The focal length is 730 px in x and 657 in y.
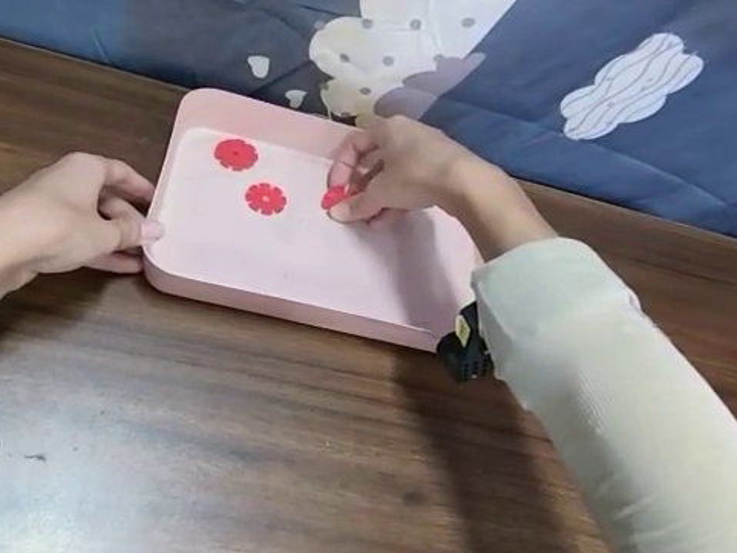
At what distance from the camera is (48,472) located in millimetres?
397

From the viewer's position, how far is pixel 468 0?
0.511 metres

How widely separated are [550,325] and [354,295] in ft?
0.598

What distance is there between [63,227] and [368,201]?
239 millimetres

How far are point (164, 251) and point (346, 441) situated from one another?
18.3 centimetres

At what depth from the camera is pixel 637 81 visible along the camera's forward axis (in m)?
0.589

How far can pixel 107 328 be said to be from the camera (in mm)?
449

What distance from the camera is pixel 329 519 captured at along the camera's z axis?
447mm

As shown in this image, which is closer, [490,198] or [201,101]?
[490,198]

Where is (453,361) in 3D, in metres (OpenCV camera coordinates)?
(0.048, 0.055, 0.453)

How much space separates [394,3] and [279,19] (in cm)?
9.1

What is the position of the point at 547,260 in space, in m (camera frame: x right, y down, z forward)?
(0.090, -0.010, 0.394)

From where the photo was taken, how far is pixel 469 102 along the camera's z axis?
1.961 ft

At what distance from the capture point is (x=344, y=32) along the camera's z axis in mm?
550

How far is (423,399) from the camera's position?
0.516m

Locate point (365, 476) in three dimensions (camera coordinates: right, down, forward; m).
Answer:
(-0.004, 0.135, 0.469)

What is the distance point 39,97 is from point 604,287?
0.425 meters

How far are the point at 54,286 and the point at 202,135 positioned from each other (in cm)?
18.1

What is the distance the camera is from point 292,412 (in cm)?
46.9
